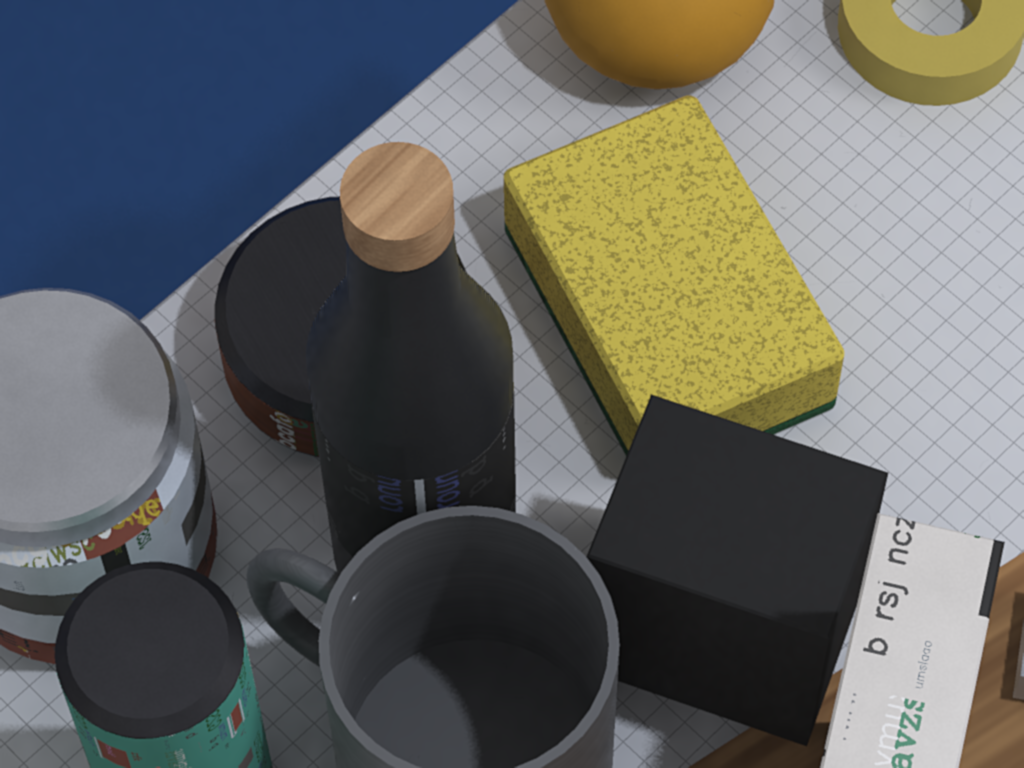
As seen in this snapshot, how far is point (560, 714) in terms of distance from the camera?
103.3 cm

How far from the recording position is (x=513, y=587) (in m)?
1.002

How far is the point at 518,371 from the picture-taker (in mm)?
1094

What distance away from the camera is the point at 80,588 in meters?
0.988

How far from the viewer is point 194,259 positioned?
1.949m

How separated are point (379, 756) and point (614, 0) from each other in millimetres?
293

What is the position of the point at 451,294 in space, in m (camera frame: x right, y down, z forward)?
(-0.017, -0.025, 0.894)

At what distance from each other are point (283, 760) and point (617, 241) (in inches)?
7.94

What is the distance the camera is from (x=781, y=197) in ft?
3.685

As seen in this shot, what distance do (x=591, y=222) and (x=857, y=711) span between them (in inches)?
10.25

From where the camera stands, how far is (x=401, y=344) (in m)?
0.901

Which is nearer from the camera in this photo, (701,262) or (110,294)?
(701,262)

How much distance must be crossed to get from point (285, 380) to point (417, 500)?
0.109 metres

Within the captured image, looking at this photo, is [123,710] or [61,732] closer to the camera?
[123,710]

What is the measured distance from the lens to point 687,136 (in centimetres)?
109.0

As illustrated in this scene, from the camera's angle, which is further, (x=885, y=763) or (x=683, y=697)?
(x=683, y=697)

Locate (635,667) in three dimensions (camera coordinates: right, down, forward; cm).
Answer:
(3.9, 8.9, 102.6)

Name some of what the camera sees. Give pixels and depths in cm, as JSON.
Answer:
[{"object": "mug", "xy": [456, 644], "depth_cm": 104.5}, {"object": "box", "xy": [734, 566], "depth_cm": 96.1}]
